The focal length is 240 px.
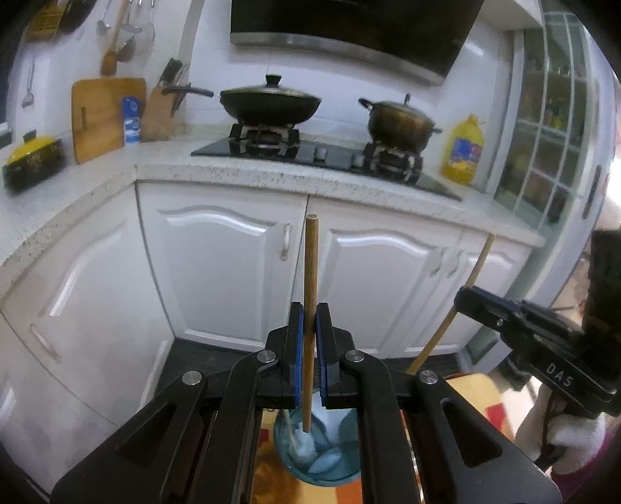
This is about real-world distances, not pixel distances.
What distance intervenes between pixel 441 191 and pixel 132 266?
89.4 centimetres

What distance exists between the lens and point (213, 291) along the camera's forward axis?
69.1 centimetres

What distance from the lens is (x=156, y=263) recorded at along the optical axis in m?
0.628

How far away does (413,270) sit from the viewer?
0.651m

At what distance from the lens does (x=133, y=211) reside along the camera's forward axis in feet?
1.638

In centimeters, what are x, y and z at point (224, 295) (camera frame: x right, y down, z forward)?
(-25.2, 12.7, 69.8)

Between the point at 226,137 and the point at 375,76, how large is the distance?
2.255 ft

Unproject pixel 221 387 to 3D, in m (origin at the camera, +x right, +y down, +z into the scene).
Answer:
(-0.028, 0.044, 0.067)

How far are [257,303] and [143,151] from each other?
0.606 meters

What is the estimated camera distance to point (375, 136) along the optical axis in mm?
707

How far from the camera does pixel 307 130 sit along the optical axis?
94.9 centimetres

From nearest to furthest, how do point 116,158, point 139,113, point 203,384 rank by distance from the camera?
point 203,384
point 116,158
point 139,113

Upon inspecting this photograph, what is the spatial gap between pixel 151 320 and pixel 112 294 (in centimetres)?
24.8

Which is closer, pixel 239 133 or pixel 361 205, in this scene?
pixel 361 205

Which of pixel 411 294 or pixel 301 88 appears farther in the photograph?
pixel 301 88

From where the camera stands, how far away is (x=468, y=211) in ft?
1.726

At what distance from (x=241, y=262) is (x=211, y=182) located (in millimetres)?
236

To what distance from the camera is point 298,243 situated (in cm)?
59.6

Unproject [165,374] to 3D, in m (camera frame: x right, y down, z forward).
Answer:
(-0.543, 0.464, 0.719)

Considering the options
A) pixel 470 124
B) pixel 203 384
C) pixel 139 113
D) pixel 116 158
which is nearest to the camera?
pixel 203 384

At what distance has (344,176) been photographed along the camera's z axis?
1.699ft

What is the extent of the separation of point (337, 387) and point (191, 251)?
0.630 metres

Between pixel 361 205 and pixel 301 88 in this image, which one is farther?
pixel 301 88
